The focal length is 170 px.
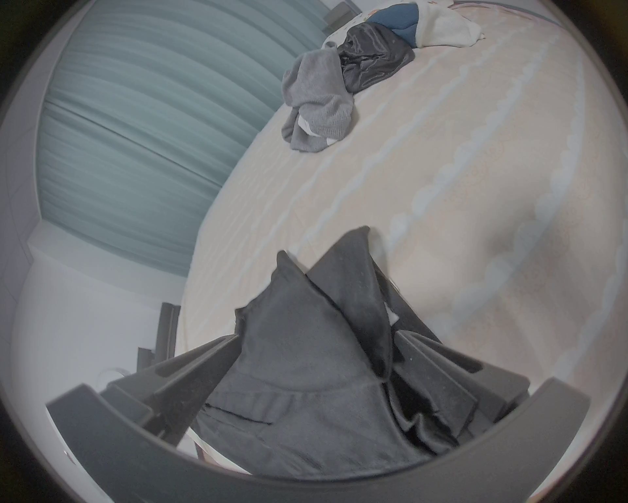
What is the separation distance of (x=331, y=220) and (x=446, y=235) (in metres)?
0.113

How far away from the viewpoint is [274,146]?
0.471 metres

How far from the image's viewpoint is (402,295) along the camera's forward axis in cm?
11.0

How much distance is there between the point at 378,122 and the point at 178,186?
1.748 metres

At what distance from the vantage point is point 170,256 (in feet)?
5.945

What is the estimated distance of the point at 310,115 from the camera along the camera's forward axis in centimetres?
21.4

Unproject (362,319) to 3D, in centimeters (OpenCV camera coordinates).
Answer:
(3.5, 4.7, 11.2)

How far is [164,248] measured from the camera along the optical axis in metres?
1.689

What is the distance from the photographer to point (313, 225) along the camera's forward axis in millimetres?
201

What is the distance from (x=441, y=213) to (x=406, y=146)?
87 millimetres

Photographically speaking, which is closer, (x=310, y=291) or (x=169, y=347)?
(x=310, y=291)

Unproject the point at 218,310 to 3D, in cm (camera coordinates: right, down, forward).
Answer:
(-21.4, 13.2, 33.9)

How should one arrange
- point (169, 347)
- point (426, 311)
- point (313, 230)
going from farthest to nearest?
1. point (169, 347)
2. point (313, 230)
3. point (426, 311)

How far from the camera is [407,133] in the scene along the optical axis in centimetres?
14.6

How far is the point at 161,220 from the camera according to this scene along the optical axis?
1.418 m

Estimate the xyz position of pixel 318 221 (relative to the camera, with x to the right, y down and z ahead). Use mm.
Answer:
(6, -36, 198)

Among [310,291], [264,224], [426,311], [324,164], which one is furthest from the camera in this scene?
[264,224]

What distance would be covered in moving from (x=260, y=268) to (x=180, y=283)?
2.724 metres

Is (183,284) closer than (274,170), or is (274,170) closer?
(274,170)

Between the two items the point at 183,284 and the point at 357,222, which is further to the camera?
the point at 183,284

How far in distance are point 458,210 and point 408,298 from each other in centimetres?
7.4

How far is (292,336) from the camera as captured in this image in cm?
15.1

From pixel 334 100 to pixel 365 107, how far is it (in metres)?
0.058
